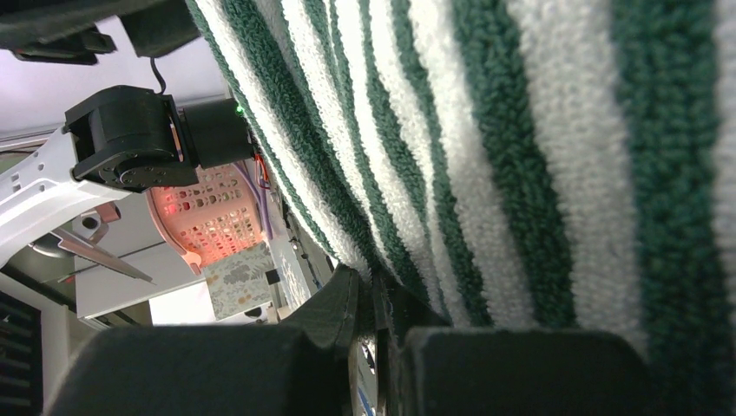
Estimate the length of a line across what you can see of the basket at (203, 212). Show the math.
Physical span: about 17.6 cm
Opposite edges: (163, 237), (251, 191)
Span in the image = sqrt((251 - 163)^2 + (237 - 191)^2) = 99 px
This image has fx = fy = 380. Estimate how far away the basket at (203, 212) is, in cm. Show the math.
Depth = focal length * physical span / span in the image = 380 * 17.6 / 99 = 67.6 cm
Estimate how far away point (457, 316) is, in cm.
8.3
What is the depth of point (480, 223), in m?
0.065
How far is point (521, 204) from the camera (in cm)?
5.7
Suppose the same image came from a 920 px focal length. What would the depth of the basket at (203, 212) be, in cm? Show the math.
Depth = focal length * physical span / span in the image = 920 * 17.6 / 99 = 163.6 cm
